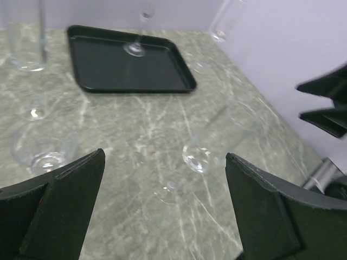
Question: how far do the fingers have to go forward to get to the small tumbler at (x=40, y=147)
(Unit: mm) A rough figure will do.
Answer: 137mm

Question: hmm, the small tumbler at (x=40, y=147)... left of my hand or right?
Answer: Left

